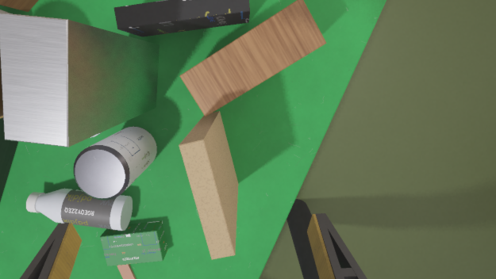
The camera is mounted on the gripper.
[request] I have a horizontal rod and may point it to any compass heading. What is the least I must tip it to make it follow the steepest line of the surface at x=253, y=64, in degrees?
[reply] 0
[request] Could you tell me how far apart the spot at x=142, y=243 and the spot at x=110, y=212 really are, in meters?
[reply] 0.070
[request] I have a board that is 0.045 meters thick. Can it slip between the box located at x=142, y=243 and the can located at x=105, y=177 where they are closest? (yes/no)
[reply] Yes
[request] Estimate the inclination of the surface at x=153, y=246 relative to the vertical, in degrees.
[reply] 90
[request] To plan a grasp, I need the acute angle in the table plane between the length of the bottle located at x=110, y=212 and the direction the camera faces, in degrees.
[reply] 80
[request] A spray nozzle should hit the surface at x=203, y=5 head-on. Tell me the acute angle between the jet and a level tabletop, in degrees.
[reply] 90
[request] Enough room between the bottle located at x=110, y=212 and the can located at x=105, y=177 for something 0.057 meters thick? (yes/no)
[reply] No
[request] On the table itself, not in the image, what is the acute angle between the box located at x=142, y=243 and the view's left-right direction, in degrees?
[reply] 8
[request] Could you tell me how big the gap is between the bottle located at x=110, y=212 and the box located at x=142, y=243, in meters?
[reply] 0.006
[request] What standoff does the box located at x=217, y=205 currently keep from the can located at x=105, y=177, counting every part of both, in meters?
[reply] 0.081
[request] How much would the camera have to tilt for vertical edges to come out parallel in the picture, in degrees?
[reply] 77
